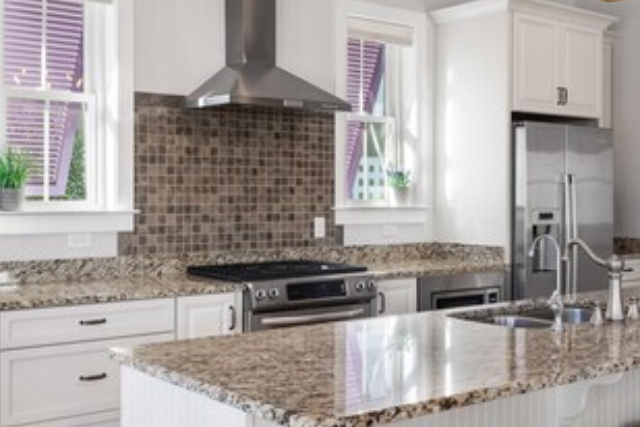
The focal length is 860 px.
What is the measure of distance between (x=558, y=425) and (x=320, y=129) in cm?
275

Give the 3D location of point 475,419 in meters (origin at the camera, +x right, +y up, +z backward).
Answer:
(0.41, -0.54, -2.24)

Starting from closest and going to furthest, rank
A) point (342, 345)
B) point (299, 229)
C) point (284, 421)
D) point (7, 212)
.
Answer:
point (284, 421) < point (342, 345) < point (7, 212) < point (299, 229)

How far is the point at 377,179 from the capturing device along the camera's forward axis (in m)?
5.33

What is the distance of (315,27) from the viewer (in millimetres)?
4848

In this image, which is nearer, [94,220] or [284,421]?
[284,421]

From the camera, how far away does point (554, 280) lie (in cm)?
499

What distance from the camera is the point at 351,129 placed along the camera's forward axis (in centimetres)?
520

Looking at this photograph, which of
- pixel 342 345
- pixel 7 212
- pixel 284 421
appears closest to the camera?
pixel 284 421

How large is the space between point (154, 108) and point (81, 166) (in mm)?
449

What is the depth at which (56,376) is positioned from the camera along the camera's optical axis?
3.36 metres

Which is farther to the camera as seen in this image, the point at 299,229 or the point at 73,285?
the point at 299,229

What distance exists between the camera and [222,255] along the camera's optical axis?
4.41 m

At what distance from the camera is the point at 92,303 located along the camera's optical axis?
343 cm

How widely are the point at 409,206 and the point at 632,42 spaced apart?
2.12 metres

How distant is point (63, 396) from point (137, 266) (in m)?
0.91

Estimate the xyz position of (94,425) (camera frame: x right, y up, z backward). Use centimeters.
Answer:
(-91, -86, -347)

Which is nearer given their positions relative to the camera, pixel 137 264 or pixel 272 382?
pixel 272 382

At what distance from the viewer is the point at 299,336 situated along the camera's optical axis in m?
2.43

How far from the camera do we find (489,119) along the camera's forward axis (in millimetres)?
5075

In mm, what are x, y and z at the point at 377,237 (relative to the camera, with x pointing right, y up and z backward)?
(349, -143, -5153)

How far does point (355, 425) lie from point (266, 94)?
8.89ft

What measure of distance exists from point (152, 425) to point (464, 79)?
361 centimetres
